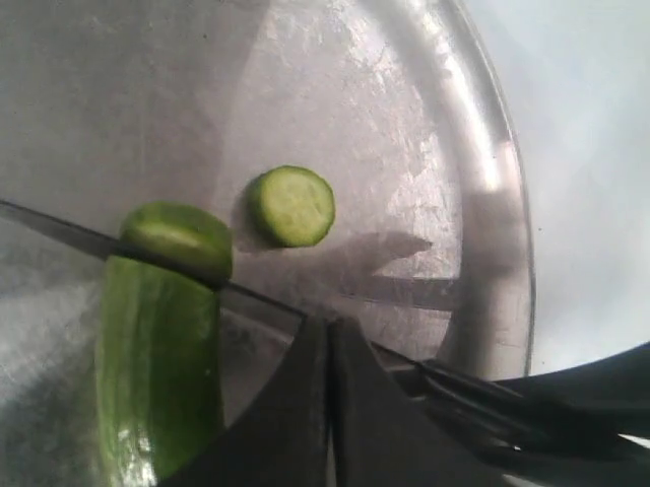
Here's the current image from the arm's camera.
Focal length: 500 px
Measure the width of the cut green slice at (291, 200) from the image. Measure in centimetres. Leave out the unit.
2.1

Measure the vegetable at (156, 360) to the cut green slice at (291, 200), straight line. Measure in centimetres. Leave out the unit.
4.7

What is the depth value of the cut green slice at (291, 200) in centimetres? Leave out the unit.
12.0

